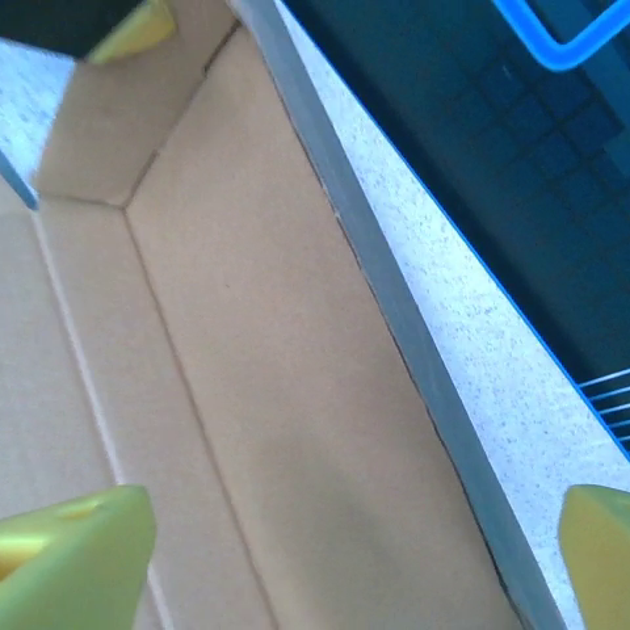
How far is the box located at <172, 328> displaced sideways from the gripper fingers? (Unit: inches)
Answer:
4.1 inches to the left to line up with the box located at <172, 328>.
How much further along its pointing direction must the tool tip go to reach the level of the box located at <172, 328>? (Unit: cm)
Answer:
Roughly 19.3 centimetres.
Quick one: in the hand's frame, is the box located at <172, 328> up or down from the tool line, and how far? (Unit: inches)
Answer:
In gripper coordinates, the vertical correction needed to align with the box located at <172, 328> is 2.4 inches down.
